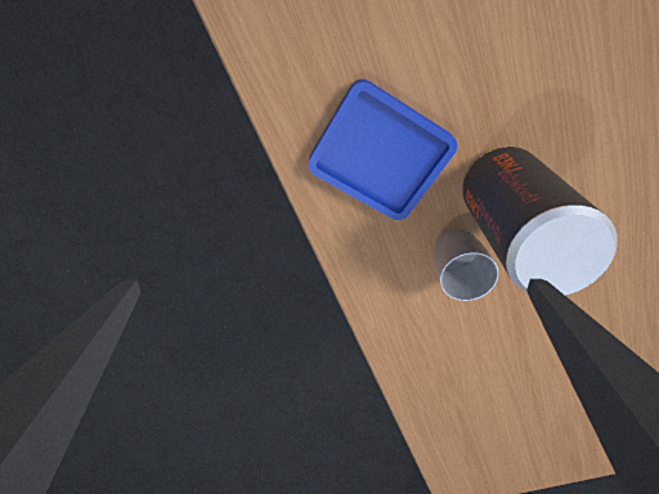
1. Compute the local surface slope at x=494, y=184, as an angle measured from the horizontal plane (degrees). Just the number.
90
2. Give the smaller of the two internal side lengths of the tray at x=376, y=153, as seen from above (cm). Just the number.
7.0
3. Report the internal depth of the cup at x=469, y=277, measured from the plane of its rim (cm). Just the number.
4.5
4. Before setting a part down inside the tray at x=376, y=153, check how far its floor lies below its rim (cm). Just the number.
0.9
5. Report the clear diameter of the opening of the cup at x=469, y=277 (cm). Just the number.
4.5
